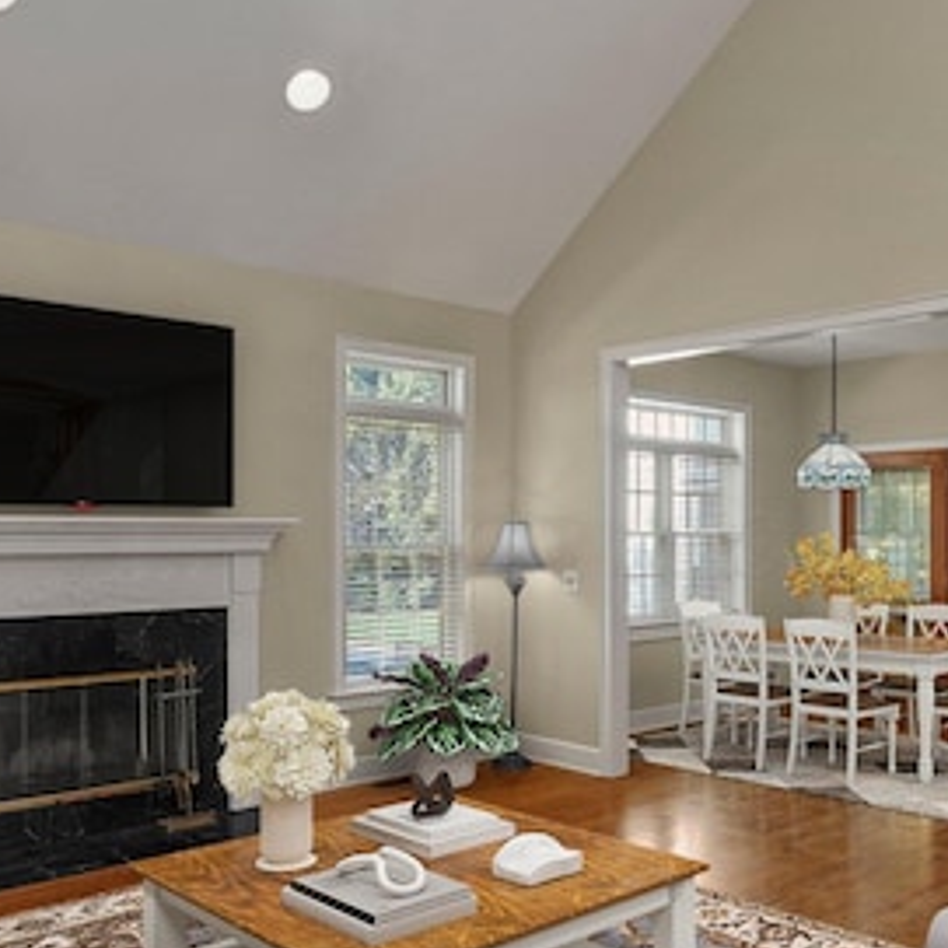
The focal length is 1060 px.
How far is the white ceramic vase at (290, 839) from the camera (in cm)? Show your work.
Endpoints: (286, 797), (286, 873)
Physical span ≈ 21.7 cm
Apparent span = 873 - 797 = 76 px
Distance from the camera = focal length * physical span / apparent span = 1060 * 21.7 / 76 = 302.7 cm
